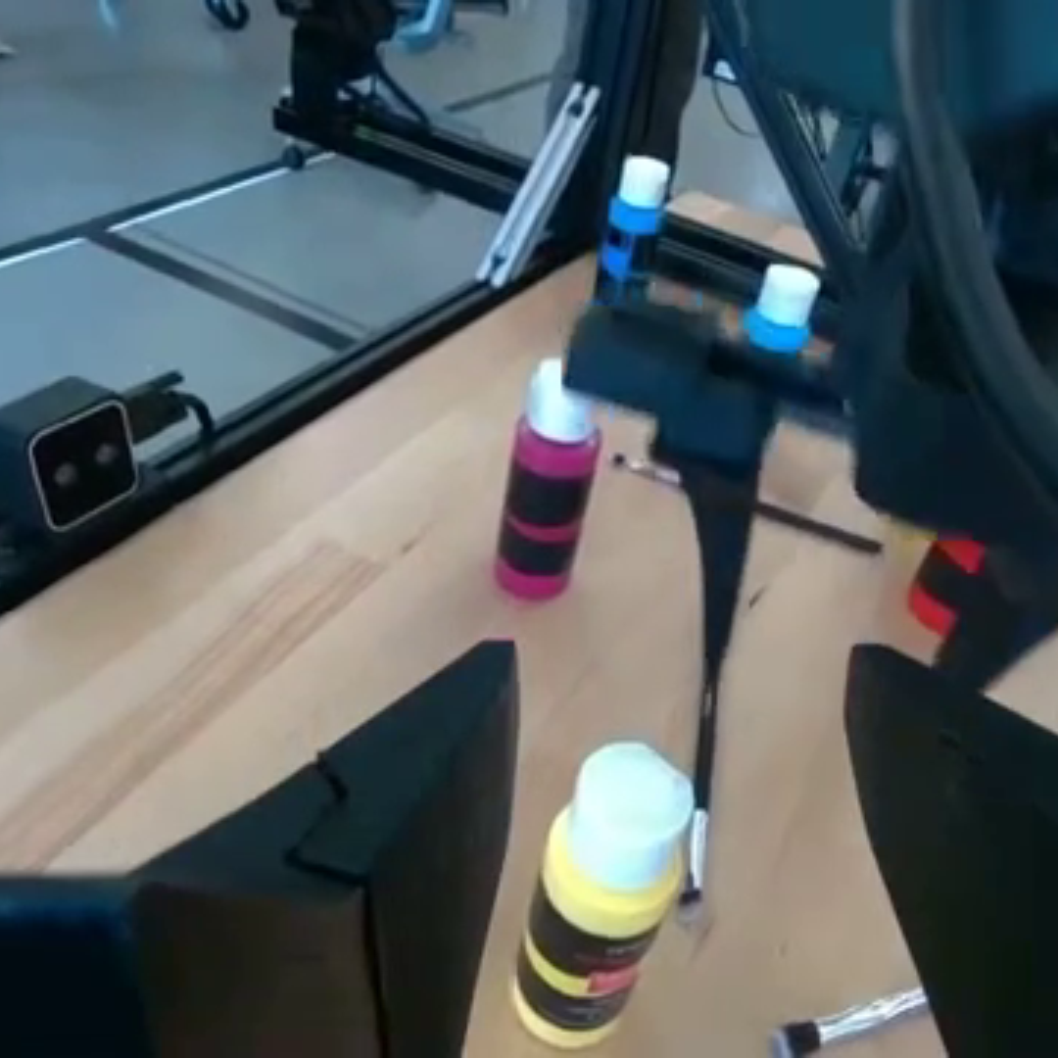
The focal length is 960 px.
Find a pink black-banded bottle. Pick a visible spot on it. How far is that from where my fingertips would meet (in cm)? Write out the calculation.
Where the fingertips would meet: pixel (695, 684), depth ≈ 10.9 cm
Pink black-banded bottle: pixel (559, 439), depth ≈ 35.8 cm
Forward = object depth − fingertip depth = 35.8 − 10.9 = 24.9 cm
Right of the fingertips ≈ -2.7 cm
Down from the fingertips ≈ -4.9 cm
Distance = √(forward² + right² + down²) = √(24.9² + (-2.7)² + (-4.9)²) = 25.5 cm
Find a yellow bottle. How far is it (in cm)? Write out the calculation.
Location: (612, 853)
Opposite edges: (541, 876), (664, 917)
Apparent span = √((664 − 541)² + (917 − 876)²) = 130 px
Real span ≈ 3.1 cm
Distance from the camera = focal length × real span / apparent span = 960 × 3.1 / 130 = 22.9 cm
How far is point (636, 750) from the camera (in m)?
0.226
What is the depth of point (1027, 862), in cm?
7.0
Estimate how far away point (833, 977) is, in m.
0.297
